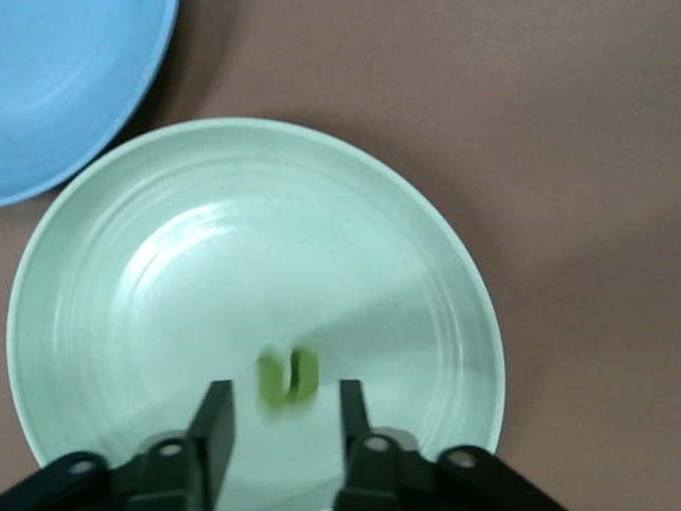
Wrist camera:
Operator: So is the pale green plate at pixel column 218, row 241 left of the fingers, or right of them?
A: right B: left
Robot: B
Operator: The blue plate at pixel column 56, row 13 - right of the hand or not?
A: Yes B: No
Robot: B
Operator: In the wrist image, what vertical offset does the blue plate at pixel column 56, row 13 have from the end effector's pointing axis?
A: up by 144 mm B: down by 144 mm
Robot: A
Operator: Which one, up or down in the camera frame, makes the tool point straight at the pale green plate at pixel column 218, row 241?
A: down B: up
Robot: B
